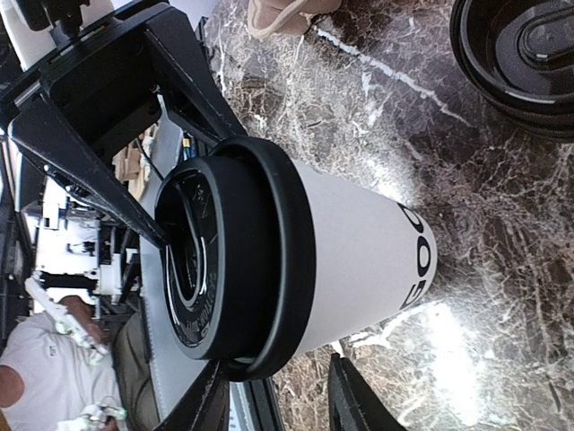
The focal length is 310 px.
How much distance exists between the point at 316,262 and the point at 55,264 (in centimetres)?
380.6

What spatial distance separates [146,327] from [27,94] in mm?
700

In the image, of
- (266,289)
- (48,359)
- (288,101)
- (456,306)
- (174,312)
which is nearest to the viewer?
(266,289)

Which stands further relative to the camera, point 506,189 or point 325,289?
point 506,189

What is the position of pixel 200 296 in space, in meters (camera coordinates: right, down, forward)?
(-0.024, 0.025, 0.092)

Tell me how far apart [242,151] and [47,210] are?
12.299 ft

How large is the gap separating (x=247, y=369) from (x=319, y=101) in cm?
21.4

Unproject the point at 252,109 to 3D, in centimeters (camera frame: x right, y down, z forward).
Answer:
(-2.9, -12.0, 33.0)

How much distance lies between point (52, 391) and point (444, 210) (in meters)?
1.109

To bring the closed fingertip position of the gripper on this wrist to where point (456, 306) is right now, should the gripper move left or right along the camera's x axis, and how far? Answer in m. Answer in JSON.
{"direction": "right", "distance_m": 0.093}

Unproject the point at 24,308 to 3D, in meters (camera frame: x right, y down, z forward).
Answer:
(-3.620, 1.316, 3.203)

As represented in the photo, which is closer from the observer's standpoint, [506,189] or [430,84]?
[506,189]

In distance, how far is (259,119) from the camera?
0.315 meters

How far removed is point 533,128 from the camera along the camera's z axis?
107 mm

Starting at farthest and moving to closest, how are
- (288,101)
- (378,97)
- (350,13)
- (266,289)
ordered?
(288,101) → (350,13) → (378,97) → (266,289)

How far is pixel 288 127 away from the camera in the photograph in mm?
273

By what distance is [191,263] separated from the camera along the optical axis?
10.3cm

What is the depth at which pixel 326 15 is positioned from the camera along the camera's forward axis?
9.44 inches

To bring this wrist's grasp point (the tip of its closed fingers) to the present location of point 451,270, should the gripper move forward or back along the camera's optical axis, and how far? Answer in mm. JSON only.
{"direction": "forward", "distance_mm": 50}

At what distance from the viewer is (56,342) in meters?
0.789

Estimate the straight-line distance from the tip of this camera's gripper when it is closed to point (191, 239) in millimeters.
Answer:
55

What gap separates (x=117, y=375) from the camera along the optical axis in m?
0.803

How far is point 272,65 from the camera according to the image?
30.6 cm

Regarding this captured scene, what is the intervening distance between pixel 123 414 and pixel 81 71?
101.3cm

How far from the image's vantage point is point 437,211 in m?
0.154

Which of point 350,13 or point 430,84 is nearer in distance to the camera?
point 430,84

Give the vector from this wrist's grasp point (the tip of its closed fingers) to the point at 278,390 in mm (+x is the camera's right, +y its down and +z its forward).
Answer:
(0, 108, 158)
